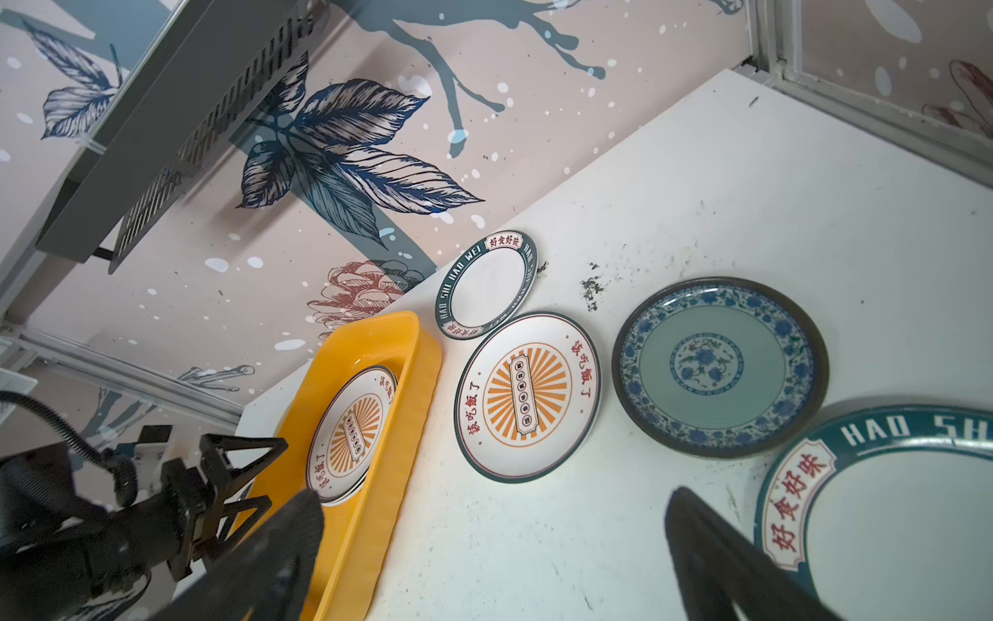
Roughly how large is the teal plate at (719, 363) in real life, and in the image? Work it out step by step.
True size ≈ 14.5 cm
Edge pixels: (720, 278), (720, 457)
Size in pixels = 457 − 278 = 179 px
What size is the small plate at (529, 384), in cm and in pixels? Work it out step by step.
True size ≈ 17.7 cm
Edge pixels: (487, 477), (567, 318)
Size in pixels = √((567 − 487)² + (477 − 318)²) = 178 px
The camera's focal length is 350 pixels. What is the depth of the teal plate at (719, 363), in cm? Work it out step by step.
Depth = focal length × true size ÷ size in pixels = 350 × 14.5 ÷ 179 = 28.4 cm
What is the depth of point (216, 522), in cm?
33.5
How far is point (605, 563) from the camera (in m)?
0.269
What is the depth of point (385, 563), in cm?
38.0
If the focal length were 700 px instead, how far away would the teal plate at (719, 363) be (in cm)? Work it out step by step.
Depth = focal length × true size ÷ size in pixels = 700 × 14.5 ÷ 179 = 56.7 cm
